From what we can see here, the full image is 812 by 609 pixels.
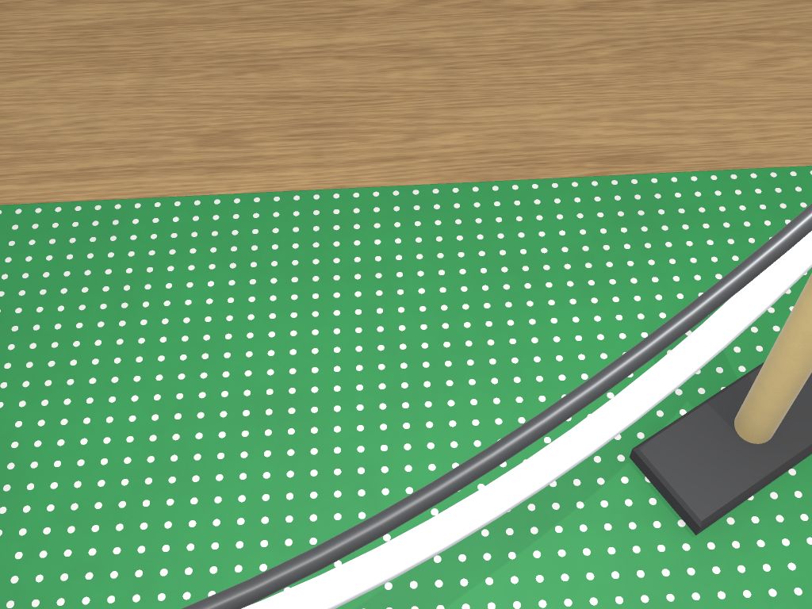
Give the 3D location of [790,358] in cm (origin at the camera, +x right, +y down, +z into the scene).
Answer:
(18.0, 2.5, 48.0)

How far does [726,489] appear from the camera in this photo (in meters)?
0.54

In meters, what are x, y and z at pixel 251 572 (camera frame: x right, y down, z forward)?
(-0.080, 0.139, 0.536)

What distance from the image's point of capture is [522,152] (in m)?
1.62

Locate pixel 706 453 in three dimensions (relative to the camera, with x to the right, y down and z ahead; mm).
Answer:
(160, 79, 550)

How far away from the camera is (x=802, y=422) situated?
0.56 metres

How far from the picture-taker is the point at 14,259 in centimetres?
65.1

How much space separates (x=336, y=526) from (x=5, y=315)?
0.25 metres

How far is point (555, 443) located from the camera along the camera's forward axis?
39.4 centimetres

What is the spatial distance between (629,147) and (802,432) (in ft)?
3.67

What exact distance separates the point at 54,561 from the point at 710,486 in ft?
1.14

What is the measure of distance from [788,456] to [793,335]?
0.349 feet

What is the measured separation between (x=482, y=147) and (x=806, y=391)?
1.10 m

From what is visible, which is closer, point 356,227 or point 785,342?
point 785,342

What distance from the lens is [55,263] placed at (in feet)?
2.13

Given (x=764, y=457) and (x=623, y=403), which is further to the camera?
(x=764, y=457)

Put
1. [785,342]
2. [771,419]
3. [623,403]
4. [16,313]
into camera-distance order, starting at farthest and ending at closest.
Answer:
[16,313] > [771,419] > [785,342] > [623,403]

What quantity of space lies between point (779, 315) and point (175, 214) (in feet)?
1.25

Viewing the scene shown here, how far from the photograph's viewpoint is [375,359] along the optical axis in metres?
0.60

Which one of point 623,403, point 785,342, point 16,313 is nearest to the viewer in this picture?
point 623,403

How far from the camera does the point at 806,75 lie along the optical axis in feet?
5.56

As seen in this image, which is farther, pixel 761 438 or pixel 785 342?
pixel 761 438

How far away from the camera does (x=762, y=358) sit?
598 mm
